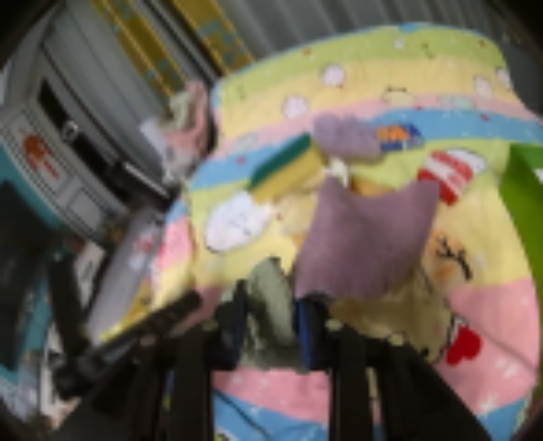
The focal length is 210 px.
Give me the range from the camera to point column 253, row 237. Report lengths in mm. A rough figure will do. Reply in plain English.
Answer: Close to 301 mm.
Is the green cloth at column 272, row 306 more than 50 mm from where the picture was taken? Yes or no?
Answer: Yes
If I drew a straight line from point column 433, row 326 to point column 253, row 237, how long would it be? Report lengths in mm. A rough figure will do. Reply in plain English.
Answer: Around 250 mm, point to point.
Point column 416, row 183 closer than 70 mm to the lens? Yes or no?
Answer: No
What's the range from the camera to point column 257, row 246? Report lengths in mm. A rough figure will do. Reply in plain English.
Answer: The camera is 287 mm from point column 257, row 246.
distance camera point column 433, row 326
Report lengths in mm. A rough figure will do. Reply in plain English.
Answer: Approximately 119 mm.
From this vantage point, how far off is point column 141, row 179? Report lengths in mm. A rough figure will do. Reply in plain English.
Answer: Close to 1145 mm.
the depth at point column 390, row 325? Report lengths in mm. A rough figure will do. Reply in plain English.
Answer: 144 mm, roughly.
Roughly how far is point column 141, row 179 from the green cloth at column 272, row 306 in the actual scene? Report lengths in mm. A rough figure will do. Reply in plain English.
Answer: Estimated: 1386 mm.
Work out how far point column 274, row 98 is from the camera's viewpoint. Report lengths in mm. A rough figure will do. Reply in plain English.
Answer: Close to 513 mm.
